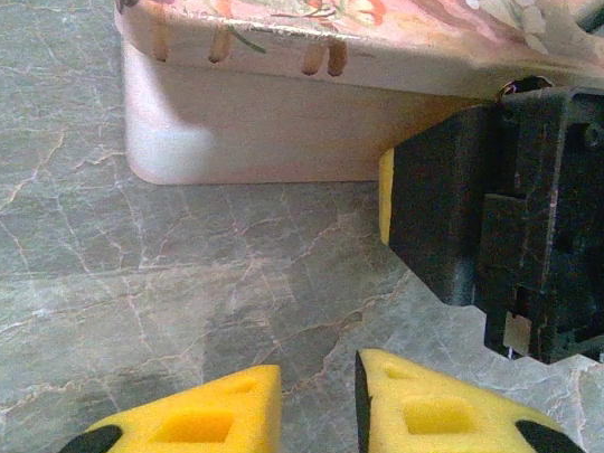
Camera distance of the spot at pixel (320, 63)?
11.3 centimetres
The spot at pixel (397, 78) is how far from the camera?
12.3 centimetres
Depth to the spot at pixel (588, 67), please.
14.2 centimetres
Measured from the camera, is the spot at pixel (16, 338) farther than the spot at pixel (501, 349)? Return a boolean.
true
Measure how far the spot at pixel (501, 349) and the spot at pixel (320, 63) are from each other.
8.6 centimetres
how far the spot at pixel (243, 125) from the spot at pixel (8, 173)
8.5 centimetres
